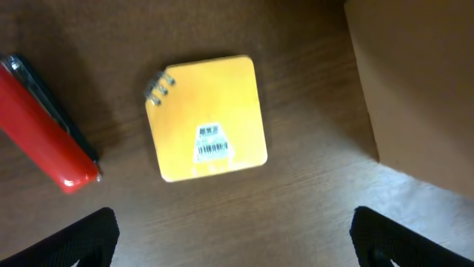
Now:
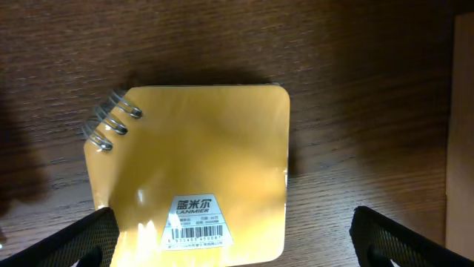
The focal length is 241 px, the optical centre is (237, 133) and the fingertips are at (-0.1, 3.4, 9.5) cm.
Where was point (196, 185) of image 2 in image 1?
[209, 118]
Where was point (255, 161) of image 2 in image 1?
[239, 101]
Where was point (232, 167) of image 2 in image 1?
[227, 106]
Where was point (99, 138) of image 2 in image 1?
[154, 97]
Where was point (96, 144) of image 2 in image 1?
[152, 101]
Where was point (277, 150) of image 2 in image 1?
[250, 93]
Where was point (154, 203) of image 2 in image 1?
[186, 132]
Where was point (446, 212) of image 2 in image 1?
[371, 124]
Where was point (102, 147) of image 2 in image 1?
[155, 102]
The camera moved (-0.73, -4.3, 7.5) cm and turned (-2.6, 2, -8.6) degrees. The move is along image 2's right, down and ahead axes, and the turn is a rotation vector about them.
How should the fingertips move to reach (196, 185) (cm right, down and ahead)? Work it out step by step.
Match in image 1: (209, 118)
Lens distortion: small
With the camera's turn undone = (209, 118) rotated by (2.6, -2, 8.6) degrees = (204, 102)
Disparity in y = 102 − 185 = -83 px
Pixels from centre = 102 − 133 = -31 px
Depth = (focal length × move down − pixels from centre × move ahead) ÷ disparity = (241 × (-4.3) − (-31) × 7.5) ÷ (-83) = (-1036.3 − (-232.5)) ÷ (-83) = -803.8 ÷ (-83) = 9.7 cm
Right of the camera = (x − centre x) × depth ÷ focal length = (196 − 237) × 9.7 ÷ 241 = -1.7 cm
Down from the camera = (y − centre y) × depth ÷ focal length = (185 − 133) × 9.7 ÷ 241 = 2.1 cm
Offset = (right, down, depth) − fingertips = (-1.7, 2.1, 9.7) − (-0.1, 3.4, 9.5) = (-1.6, -1.3, 0.2) cm
If I closed now, would that point be between the fingertips? maybe
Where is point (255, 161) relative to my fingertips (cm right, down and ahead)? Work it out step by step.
Match in image 1: (239, 101)
Lens distortion: small
With the camera's turn undone = (239, 101) rotated by (2.6, -2, 8.6) degrees = (236, 90)
Disparity in y = 90 − 161 = -71 px
Pixels from centre = 90 − 133 = -43 px
Depth = (focal length × move down − pixels from centre × move ahead) ÷ disparity = (241 × (-4.3) − (-43) × 7.5) ÷ (-71) = (-1036.3 − (-322.5)) ÷ (-71) = -713.8 ÷ (-71) = 10.1 cm
Right of the camera = (x − centre x) × depth ÷ focal length = (255 − 237) × 10.1 ÷ 241 = 0.8 cm
Down from the camera = (y − centre y) × depth ÷ focal length = (161 − 133) × 10.1 ÷ 241 = 1.2 cm
Offset = (right, down, depth) − fingertips = (0.8, 1.2, 10.1) − (-0.1, 3.4, 9.5) = (0.9, -2.2, 0.6) cm
If I closed now, would that point be between the fingertips? maybe
